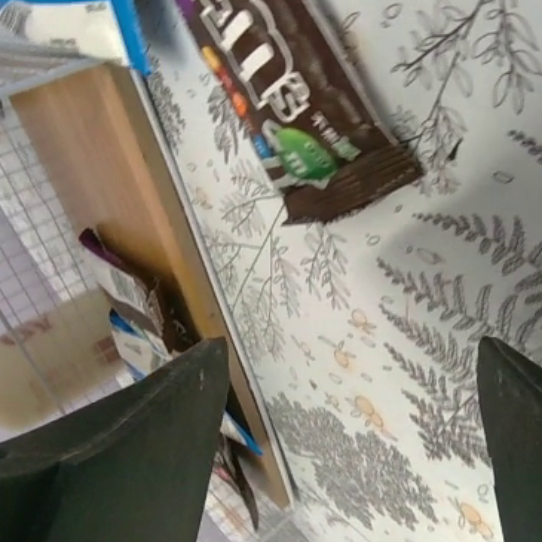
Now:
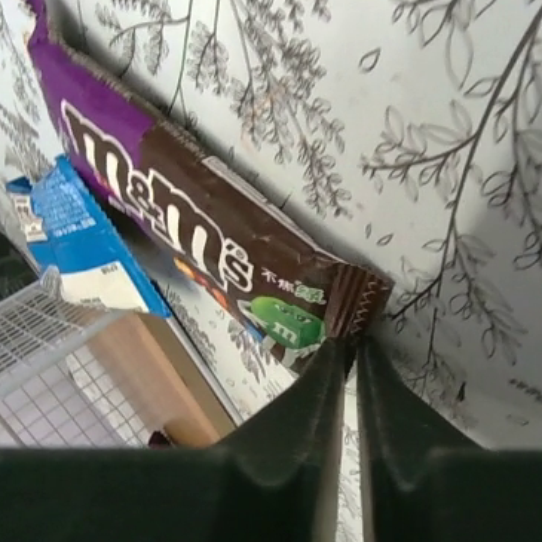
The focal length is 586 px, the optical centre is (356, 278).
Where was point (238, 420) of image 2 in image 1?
[189, 214]
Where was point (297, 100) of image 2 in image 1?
out of view
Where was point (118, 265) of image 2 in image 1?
[107, 5]
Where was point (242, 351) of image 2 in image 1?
[218, 124]
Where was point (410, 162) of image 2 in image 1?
out of view
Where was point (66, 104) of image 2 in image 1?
out of view
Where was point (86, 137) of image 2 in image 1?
out of view
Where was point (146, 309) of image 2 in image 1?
[126, 62]
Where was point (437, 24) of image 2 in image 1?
out of view
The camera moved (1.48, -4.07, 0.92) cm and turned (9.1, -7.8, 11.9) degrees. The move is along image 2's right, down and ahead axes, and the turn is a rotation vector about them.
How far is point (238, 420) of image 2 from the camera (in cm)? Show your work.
In image 1: (189, 214)
Lens distortion: small
Without the rotation = (189, 214) rotated by (-9.1, 7.8, -11.9) degrees = (272, 334)
Disparity in y = 334 - 420 = -86 px
Pixels from centre = 334 - 278 = 56 px
Depth = (focal length * move down - pixels from centre * move ahead) / disparity = (586 * (-4.07) - 56 * 0.92) / (-86) = (-2385.02 - 51.52) / (-86) = -2436.54 / (-86) = 28.3 cm
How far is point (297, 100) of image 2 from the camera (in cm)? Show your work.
In image 1: out of view, so can't triangulate
Estimated depth: about 11.4 cm
